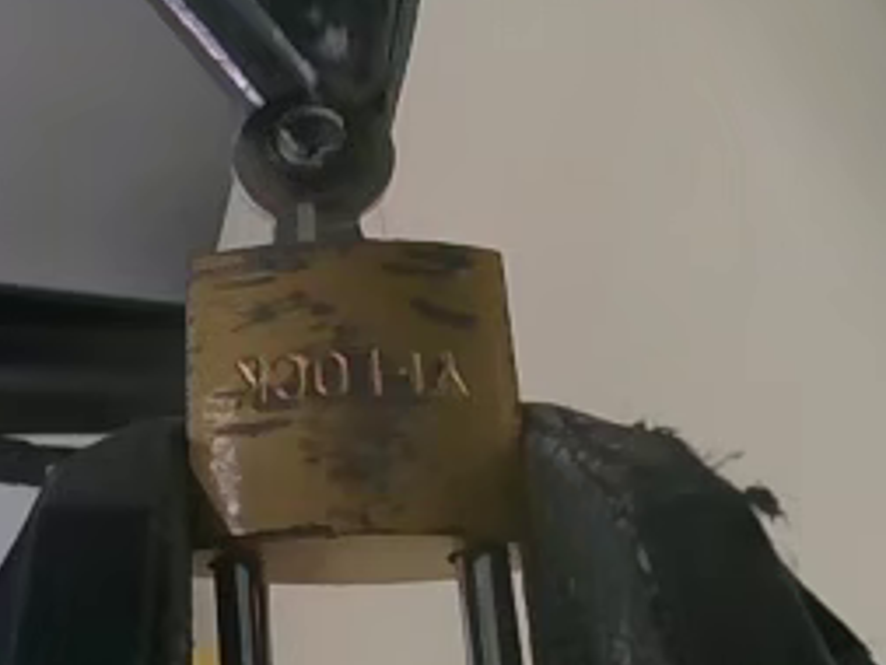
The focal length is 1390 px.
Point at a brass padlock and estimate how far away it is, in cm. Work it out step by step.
Position in the image: (355, 397)
Edge pixels: (216, 541), (517, 537)
Apparent size = √((517 - 216)² + (541 - 537)²) = 301 px
Physical size ≈ 2.0 cm
Distance from the camera = focal length · physical size / apparent size = 1390 · 2.0 / 301 = 9.2 cm
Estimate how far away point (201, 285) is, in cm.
10.1
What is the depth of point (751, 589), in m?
0.072
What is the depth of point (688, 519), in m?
0.077
